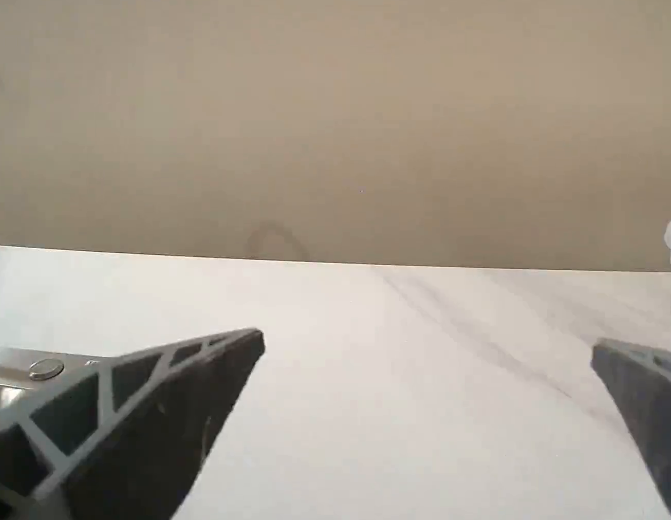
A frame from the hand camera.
The point at column 224, row 300 sits 71.4 cm from the camera.
Looking through the camera, the point at column 511, row 219 is about 102.6 cm away.
Going straight from the point at column 333, row 240 to the point at column 224, row 300 covers 40.3 cm.
